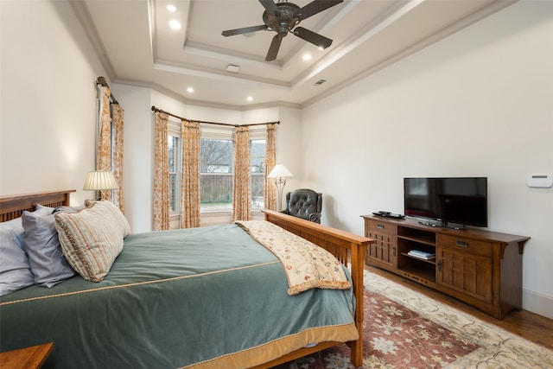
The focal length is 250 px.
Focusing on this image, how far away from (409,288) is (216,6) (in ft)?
12.9

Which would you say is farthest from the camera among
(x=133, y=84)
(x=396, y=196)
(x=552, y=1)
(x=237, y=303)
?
(x=133, y=84)

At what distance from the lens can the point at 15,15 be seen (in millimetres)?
1541

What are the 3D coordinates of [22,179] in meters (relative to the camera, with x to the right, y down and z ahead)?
(-1.70, -0.03, 1.67)

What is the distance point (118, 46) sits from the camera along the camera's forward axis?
319cm

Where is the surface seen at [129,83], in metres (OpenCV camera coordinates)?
(-2.48, -1.70, 4.19)

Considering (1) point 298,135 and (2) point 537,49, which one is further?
(1) point 298,135

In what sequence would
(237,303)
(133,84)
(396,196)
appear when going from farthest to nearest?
(133,84)
(396,196)
(237,303)

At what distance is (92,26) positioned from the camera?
9.03 feet

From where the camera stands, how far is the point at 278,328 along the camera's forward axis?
1.43m

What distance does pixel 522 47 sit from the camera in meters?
2.37

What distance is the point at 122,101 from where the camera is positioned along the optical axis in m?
4.16

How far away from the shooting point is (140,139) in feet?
14.0

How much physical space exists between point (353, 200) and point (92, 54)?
4181 mm

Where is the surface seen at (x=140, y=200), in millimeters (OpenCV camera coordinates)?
(-2327, 281, 4262)

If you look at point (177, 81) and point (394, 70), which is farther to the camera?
point (177, 81)

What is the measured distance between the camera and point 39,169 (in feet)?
6.15

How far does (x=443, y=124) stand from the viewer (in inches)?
118

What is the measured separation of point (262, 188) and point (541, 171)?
445cm

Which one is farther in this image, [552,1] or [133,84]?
[133,84]

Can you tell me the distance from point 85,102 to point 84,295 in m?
2.50

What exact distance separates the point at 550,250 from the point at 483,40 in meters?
2.16

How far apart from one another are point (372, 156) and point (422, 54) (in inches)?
57.8
